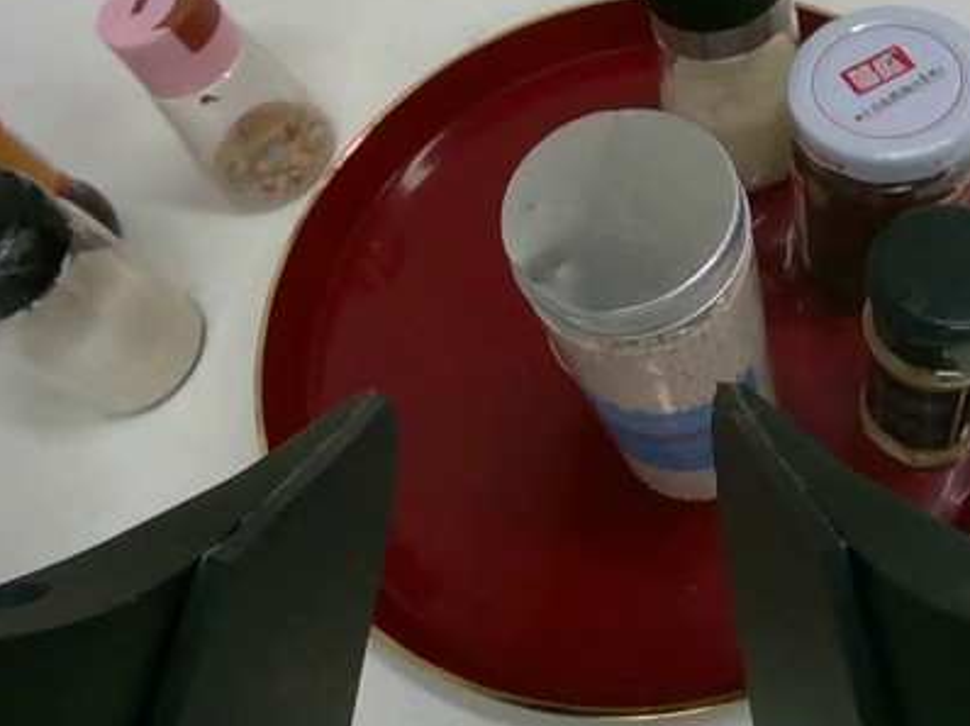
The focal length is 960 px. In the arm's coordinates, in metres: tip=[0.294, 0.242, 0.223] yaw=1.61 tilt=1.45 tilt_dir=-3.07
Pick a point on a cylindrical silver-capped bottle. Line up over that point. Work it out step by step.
Cylindrical silver-capped bottle: at (627, 227)
Going straight down, the gripper lands at: (723, 662)
Gap right in the image ≈ 0.004 m
Gap up in the image ≈ 0.066 m
Image right, in the arm's axes = (cos(yaw), sin(yaw)) = (cos(1.61), sin(1.61)) = (-0.039, 0.999)
Image up, in the arm's axes = (-sin(yaw), cos(yaw)) = (-0.999, -0.039)
Move = gap right × image right + gap up × image up = 0.004 × (-0.039, 0.999) + 0.066 × (-0.999, -0.039) = (-0.066, 0.001) m
Target = tip + move = (0.294, 0.242) + (-0.066, 0.001) = (0.228, 0.243) m
Distance to move = √((-0.066)² + 0.001²) = 0.066 m
Lined up to begin with (within 0.02 m)? 0.066 ≥ 0.02, so no
